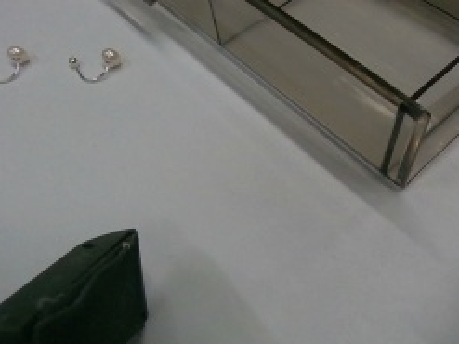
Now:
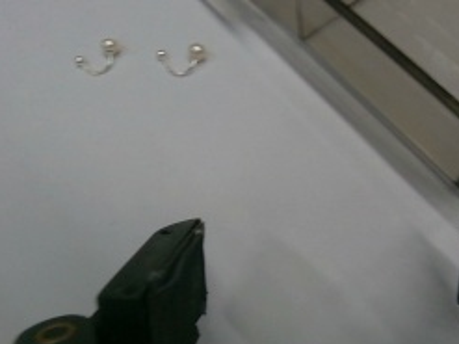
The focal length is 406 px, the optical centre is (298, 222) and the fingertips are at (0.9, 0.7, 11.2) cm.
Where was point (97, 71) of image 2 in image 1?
[3, 80]
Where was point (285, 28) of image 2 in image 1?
[204, 35]
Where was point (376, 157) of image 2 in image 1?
[298, 151]
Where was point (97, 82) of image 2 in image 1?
[3, 91]
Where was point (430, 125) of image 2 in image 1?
[350, 114]
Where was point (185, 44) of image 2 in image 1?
[99, 50]
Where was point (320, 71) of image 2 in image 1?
[239, 73]
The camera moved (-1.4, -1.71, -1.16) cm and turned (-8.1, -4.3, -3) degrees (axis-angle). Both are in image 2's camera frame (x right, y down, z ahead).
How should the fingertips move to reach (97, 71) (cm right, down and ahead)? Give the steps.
Same point in image 1: (3, 80)
Lens distortion: small
Corrected for the turn = (3, 80) rotated by (8.1, 4.3, 3) degrees = (40, 6)
Disparity in y = 6 − 71 = -65 px
Pixels from centre = 6 − 222 = -216 px
Depth = (focal length × move down − pixels from centre × move ahead) / disparity = (406 × (-1.71) − (-216) × (-1.16)) / (-65) = (-694.26 − 250.56) / (-65) = -944.82 / (-65) = 14.5 cm
Right of the camera ≈ -7.3 cm
Down from the camera ≈ -5.5 cm
From the fingertips = (right, down, depth) − fingertips = (-7.3, -5.5, 14.5) − (0.9, 0.7, 11.2) = (-8.2, -6.2, 3.3) cm
Would the fingertips close on that exact spot? no
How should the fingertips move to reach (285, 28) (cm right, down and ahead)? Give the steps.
Same point in image 1: (204, 35)
Lens distortion: small
Corrected for the turn = (204, 35) rotated by (8.1, 4.3, 3) degrees = (241, -41)
Disparity in y = -41 − 28 = -69 px
Pixels from centre = -41 − 222 = -263 px
Depth = (focal length × move down − pixels from centre × move ahead) / disparity = (406 × (-1.71) − (-263) × (-1.16)) / (-69) = (-694.26 − 305.08) / (-69) = -999.34 / (-69) = 14.5 cm
Right of the camera = (x − centre x) × depth / focal length = (285 − 298) × 14.5 / 406 = -0.5 cm
Down from the camera = (y − centre y) × depth / focal length = (28 − 222) × 14.5 / 406 = -6.9 cm
From the fingertips = (right, down, depth) − fingertips = (-0.5, -6.9, 14.5) − (0.9, 0.7, 11.2) = (-1.4, -7.6, 3.3) cm
Would the fingertips close on that exact spot? no
